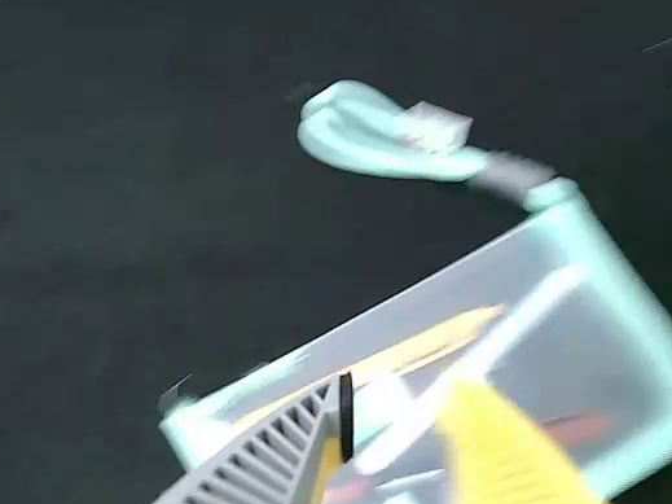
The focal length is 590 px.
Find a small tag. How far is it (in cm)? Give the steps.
Pixel: (438, 128)
Endpoints: (405, 119), (466, 141)
Size in pixels = √((466 - 405)² + (141 - 119)²) = 65 px
Physical size ≈ 3.3 cm
Depth = focal length · physical size / size in pixels = 590 · 3.3 / 65 = 30.0 cm
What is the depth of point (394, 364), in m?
0.270
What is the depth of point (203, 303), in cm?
27.8
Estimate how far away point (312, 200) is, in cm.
29.1
